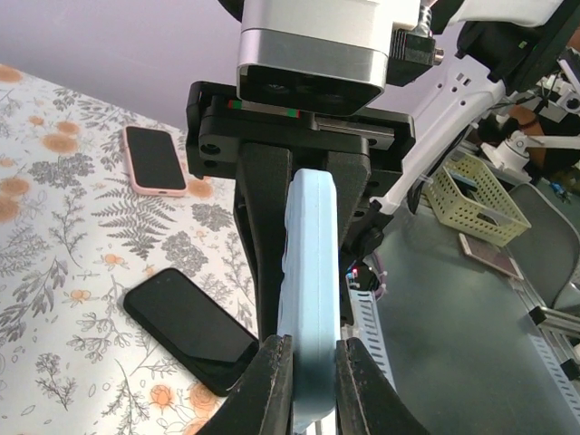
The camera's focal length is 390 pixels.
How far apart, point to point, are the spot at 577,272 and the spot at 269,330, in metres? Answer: 1.225 m.
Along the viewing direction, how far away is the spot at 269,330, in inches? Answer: 6.1 in.
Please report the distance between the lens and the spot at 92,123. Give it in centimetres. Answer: 61.0 cm.
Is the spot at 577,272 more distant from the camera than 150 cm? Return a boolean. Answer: False
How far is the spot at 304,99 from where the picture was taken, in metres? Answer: 0.130 m.
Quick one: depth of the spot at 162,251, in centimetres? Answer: 48.9 cm.
